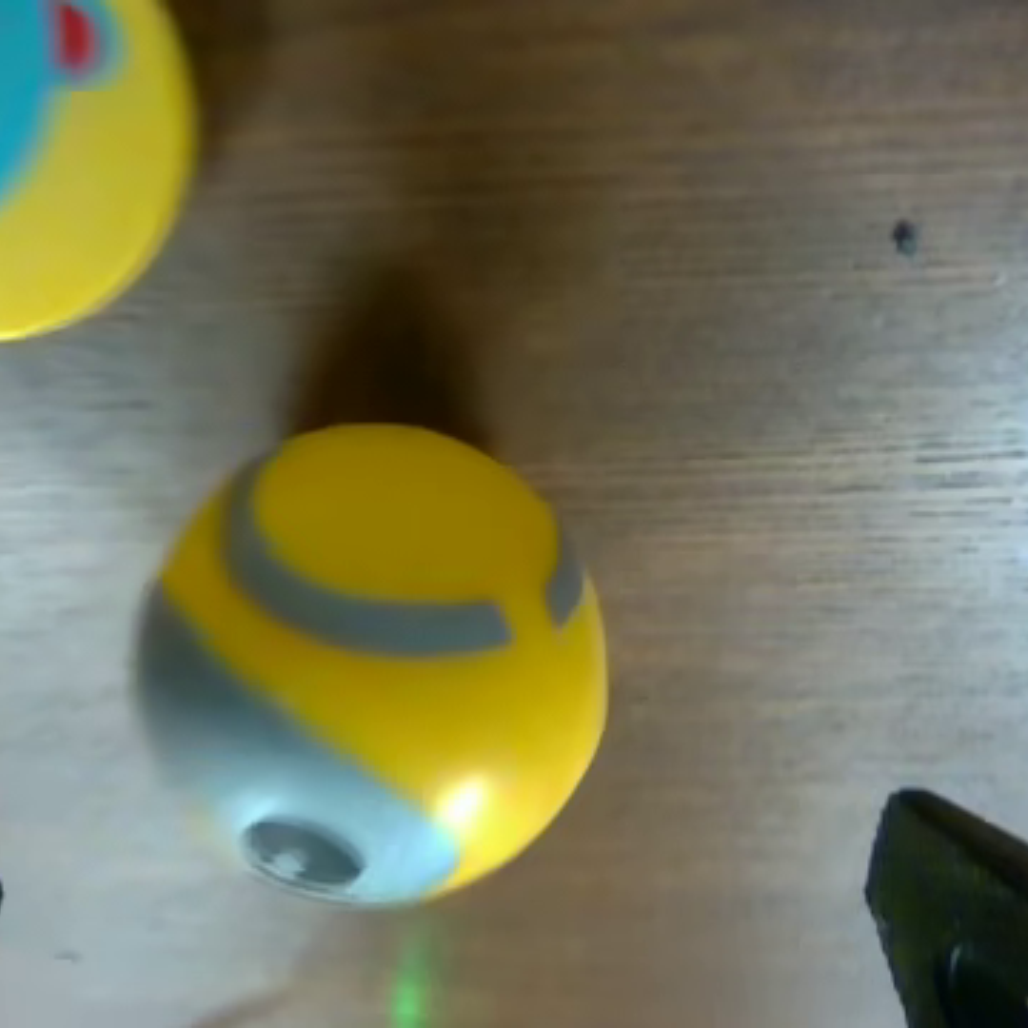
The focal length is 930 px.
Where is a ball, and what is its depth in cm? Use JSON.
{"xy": [372, 663], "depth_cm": 9.4}
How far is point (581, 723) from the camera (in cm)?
10.6
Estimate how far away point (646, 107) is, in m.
0.103
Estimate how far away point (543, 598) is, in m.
0.103
